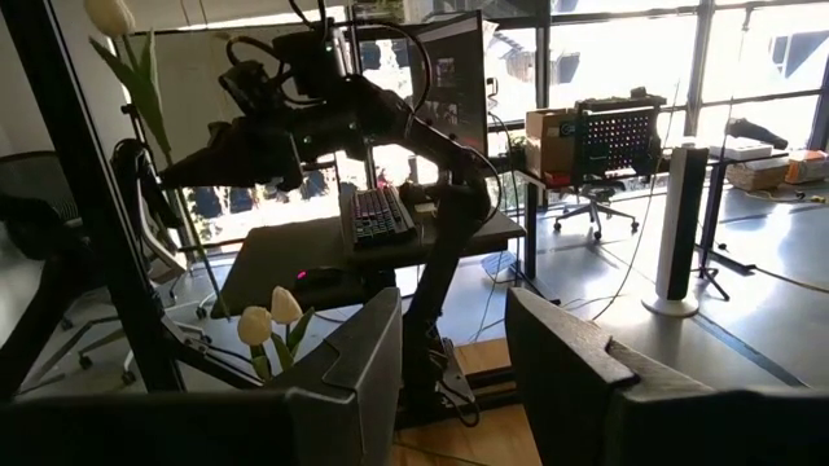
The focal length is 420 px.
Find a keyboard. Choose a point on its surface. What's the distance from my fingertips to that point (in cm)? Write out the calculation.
Where the fingertips would meet: pixel (464, 304), depth ≈ 10.9 cm
Keyboard: pixel (378, 212), depth ≈ 116.8 cm
Ahead = object depth − fingertip depth = 116.8 − 10.9 = 105.9 cm
Right of the fingertips ≈ -13.3 cm
Down from the fingertips ≈ -7.3 cm
Straight-line distance = √(ahead² + right² + down²) = √(105.9² + (-13.3)² + (-7.3)²) = 107.0 cm
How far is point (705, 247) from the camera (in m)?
2.93
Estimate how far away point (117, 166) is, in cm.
214.0
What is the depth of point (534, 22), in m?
3.47
